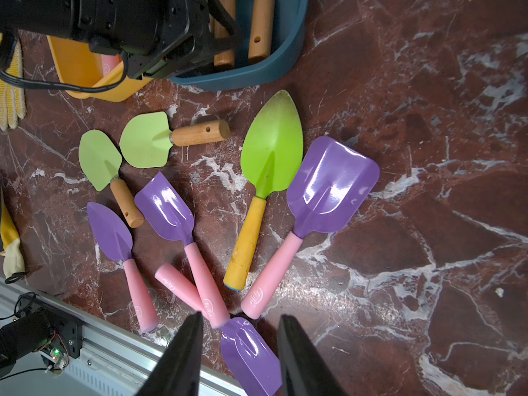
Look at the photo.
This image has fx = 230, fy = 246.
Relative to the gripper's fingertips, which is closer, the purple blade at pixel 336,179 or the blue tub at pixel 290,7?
the purple blade
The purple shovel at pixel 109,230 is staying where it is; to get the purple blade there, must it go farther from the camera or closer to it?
farther
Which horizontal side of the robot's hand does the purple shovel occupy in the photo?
left
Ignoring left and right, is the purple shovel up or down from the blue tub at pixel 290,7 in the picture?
down
